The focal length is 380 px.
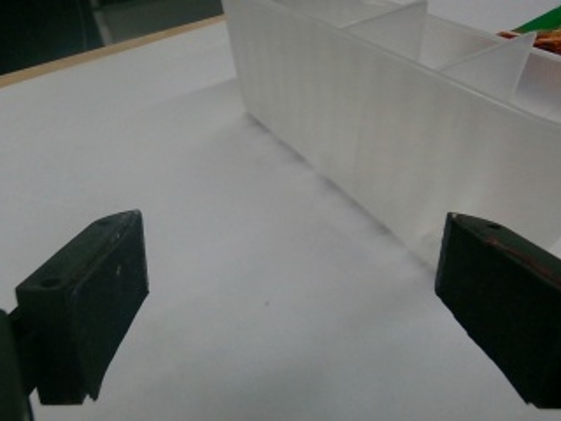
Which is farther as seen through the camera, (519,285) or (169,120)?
(169,120)

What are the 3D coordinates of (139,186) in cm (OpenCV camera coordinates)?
(-9.1, -1.5, 23.9)

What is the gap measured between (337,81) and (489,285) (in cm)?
12.5

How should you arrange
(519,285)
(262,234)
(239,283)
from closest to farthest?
(519,285)
(239,283)
(262,234)

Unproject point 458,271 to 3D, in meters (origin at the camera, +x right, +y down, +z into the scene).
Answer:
(0.043, 0.015, 0.095)

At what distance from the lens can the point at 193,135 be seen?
27.8cm

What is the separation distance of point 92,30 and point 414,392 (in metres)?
1.72

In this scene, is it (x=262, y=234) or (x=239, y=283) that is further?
(x=262, y=234)

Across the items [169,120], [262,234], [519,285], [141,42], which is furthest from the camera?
[141,42]

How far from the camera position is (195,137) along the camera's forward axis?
275 mm

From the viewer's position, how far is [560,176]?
0.390 ft

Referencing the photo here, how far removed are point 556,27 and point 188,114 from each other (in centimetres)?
35.1

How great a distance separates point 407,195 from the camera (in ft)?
0.58

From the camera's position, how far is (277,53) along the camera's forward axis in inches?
8.43

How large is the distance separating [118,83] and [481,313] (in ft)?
1.15

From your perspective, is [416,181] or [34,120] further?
[34,120]

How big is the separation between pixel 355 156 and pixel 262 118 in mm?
97

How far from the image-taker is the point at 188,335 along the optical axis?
16.6 centimetres

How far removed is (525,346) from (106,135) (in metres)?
0.28

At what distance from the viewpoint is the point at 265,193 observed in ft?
0.76

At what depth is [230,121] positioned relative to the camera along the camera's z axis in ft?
0.95

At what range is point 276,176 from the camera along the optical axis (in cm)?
24.2

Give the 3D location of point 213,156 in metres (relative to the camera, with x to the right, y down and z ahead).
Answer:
(-0.047, -0.037, 0.259)

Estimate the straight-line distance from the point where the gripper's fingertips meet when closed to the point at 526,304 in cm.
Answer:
6.0

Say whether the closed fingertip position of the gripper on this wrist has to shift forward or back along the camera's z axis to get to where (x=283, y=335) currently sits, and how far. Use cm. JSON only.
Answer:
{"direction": "forward", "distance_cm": 5.2}

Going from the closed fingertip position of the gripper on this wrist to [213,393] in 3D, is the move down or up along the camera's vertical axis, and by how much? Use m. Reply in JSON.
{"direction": "down", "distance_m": 0.065}

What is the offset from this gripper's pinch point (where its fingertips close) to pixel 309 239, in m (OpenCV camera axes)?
(0.013, 0.008, 0.091)
